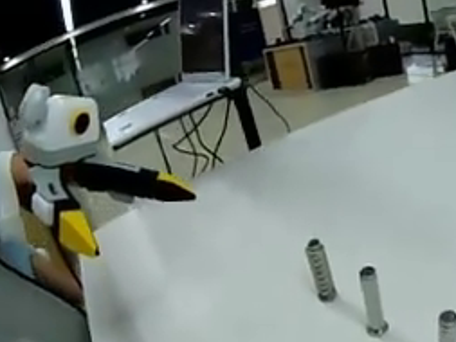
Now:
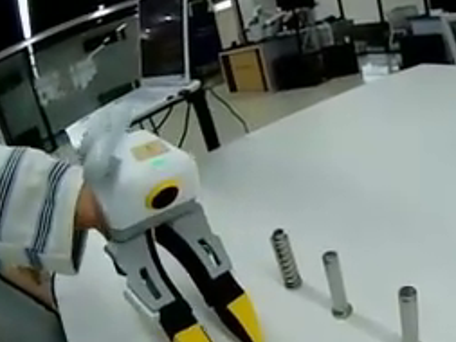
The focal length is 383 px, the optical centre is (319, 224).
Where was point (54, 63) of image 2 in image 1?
[97, 56]
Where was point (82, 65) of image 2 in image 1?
[124, 59]
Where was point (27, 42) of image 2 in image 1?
[70, 35]
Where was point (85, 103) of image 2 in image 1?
[127, 96]
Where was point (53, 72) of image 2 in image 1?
[95, 65]
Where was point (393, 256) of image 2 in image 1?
[434, 272]
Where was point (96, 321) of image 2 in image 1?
[124, 322]
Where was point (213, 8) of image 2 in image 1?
[257, 4]
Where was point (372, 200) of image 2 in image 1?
[414, 210]
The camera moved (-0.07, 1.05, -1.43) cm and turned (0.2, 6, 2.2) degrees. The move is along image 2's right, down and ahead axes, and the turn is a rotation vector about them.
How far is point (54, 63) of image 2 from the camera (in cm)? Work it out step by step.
In image 1: (97, 56)
Lens distortion: too large to triangulate
Depth ≈ 445.1 cm
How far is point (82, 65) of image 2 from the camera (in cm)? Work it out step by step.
In image 1: (124, 59)
Lens distortion: too large to triangulate
Depth ≈ 468.8 cm
